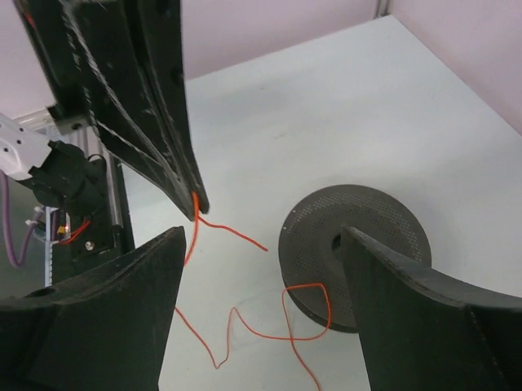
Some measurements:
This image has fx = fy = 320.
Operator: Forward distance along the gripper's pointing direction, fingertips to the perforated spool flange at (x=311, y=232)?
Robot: 6.3 inches
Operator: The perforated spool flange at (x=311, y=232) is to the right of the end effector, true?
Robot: Yes
